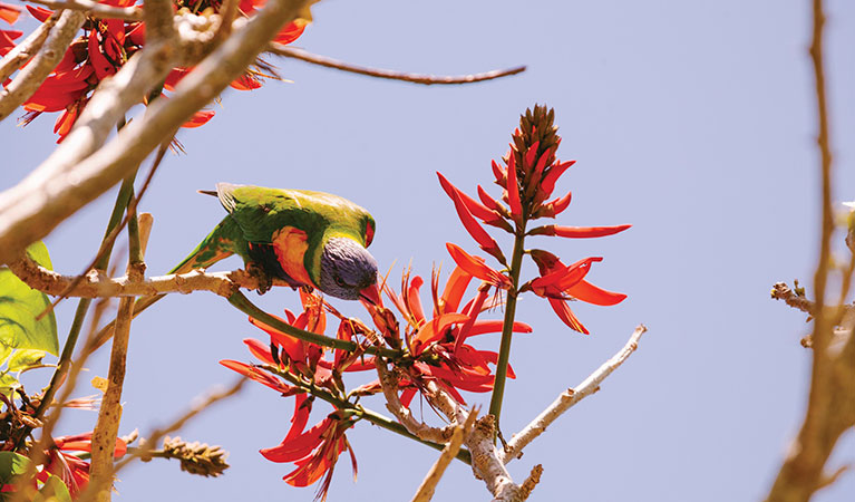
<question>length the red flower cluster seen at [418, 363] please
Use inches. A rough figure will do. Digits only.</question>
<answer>8</answer>
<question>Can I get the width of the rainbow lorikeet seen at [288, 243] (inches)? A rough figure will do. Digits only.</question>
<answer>3</answer>
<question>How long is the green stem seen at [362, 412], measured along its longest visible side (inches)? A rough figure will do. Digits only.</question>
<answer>6</answer>
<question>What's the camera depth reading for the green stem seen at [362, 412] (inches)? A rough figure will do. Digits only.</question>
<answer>31</answer>
